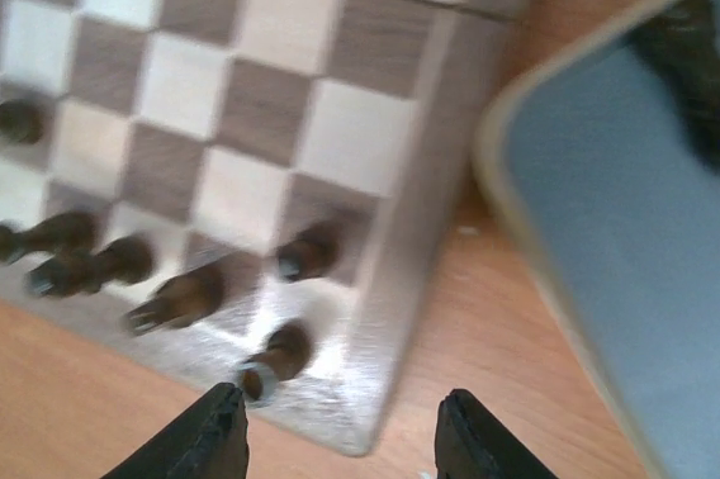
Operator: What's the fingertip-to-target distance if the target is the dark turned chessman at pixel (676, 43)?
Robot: I'd put it at 13.8 cm.
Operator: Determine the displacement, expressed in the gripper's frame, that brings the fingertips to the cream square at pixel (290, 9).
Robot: The hand-frame displacement from the fingertips to the cream square at pixel (290, 9) is 1.8 cm to the left, 6.5 cm up and 9.9 cm forward.
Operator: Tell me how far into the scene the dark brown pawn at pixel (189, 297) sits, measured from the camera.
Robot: The depth is 14.9 cm.
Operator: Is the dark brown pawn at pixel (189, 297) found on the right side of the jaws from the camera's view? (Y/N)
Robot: N.
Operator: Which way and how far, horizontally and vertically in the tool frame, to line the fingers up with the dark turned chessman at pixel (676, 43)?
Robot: The sideways and vertical offset from the gripper's axis to the dark turned chessman at pixel (676, 43) is 9.4 cm to the right and 5.7 cm up.
